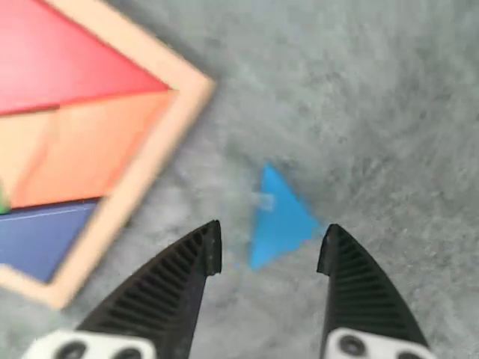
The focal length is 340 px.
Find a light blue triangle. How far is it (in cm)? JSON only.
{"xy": [278, 217], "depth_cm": 14.5}
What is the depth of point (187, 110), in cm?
11.7
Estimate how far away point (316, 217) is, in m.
0.147
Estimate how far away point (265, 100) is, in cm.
12.7
